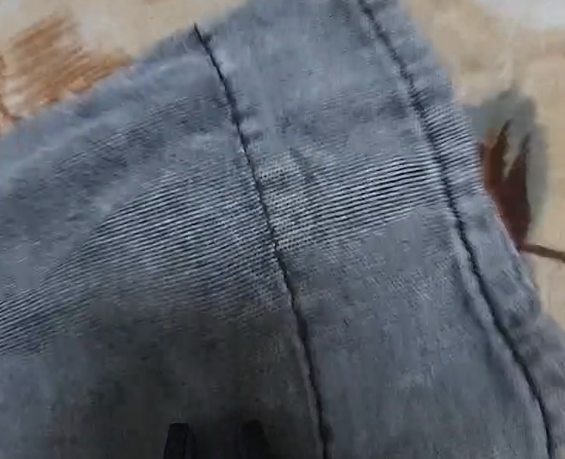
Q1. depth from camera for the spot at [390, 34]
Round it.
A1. 13 centimetres

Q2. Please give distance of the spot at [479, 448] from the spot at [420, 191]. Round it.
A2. 7 centimetres

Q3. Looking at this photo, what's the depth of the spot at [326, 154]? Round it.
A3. 13 centimetres

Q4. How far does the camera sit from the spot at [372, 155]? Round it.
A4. 13 centimetres

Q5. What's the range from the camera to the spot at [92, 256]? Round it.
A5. 13 centimetres

